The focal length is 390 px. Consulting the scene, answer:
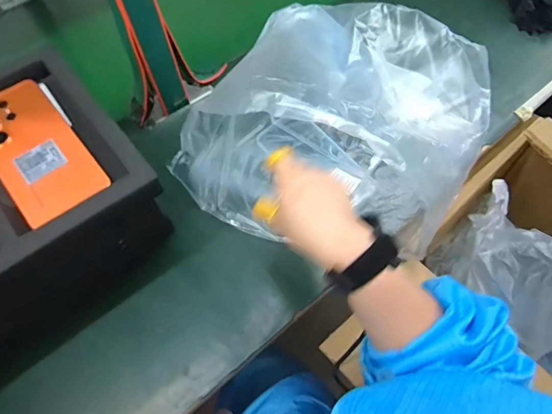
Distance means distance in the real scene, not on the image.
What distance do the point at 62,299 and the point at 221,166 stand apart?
0.245m

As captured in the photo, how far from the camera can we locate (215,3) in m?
0.976

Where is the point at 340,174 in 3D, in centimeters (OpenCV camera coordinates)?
(8.9, -4.5, 53.1)

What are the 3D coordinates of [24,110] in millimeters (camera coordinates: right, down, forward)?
(-260, -100, 407)

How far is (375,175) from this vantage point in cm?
53.1

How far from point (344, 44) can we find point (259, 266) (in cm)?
35.3

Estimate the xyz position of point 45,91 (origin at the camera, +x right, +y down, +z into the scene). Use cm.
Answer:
(-24.9, -12.5, 42.5)

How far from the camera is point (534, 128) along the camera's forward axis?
62.4cm

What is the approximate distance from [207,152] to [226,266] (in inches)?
6.14

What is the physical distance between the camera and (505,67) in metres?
0.628

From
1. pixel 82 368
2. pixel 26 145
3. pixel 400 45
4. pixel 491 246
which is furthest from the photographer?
pixel 400 45

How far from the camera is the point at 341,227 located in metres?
0.316

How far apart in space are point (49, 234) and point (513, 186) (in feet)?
2.608

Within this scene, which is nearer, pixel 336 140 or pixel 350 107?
pixel 350 107

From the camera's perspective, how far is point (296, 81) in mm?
476

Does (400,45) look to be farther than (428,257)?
No

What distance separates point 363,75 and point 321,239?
0.305 meters

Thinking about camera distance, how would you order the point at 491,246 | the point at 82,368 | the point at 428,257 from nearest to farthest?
1. the point at 82,368
2. the point at 491,246
3. the point at 428,257

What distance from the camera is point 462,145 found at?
19.94 inches

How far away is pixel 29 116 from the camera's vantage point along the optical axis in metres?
0.404

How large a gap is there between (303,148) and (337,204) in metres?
0.242

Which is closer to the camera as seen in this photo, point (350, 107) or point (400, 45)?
point (350, 107)

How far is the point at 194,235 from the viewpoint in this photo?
50.0 centimetres
